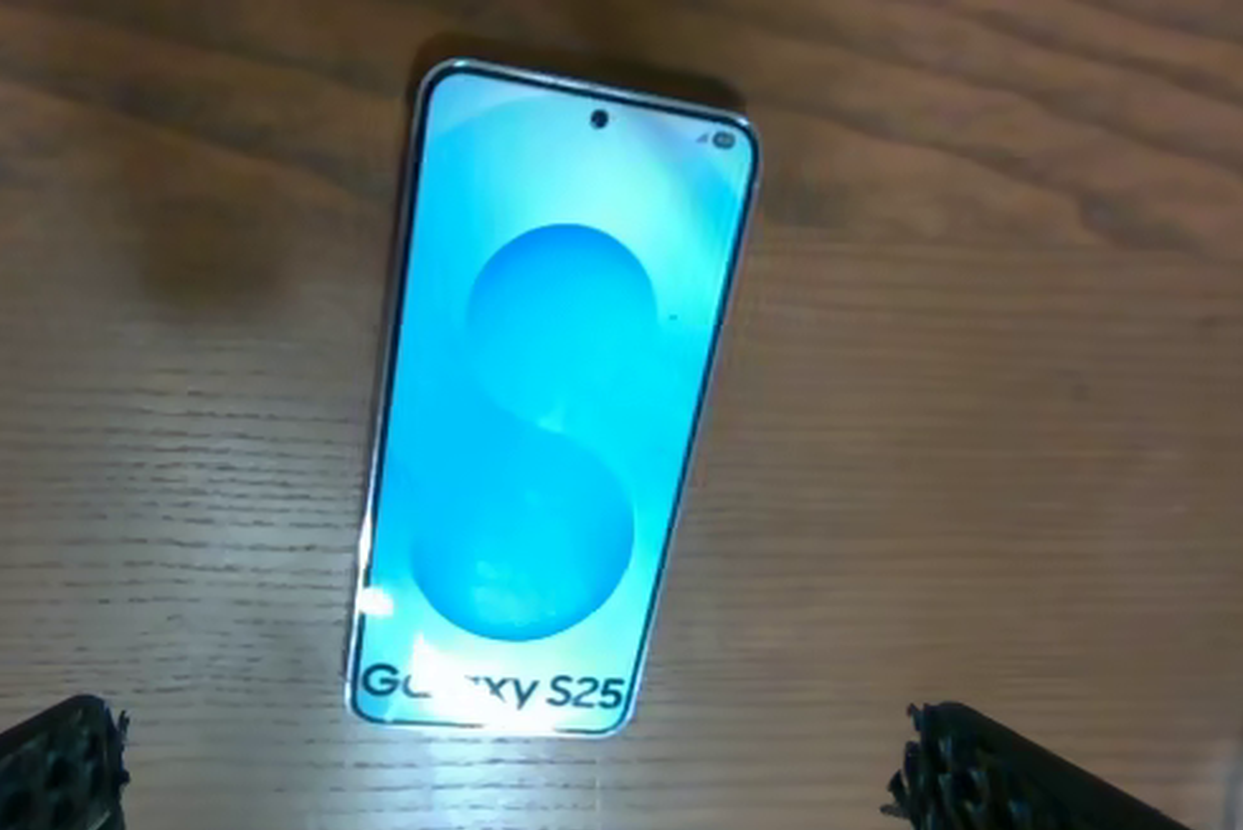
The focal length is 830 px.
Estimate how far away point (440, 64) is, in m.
0.154
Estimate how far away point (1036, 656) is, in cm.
23.4
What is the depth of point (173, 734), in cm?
19.6
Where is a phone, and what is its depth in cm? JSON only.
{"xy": [582, 181], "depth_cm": 16.2}
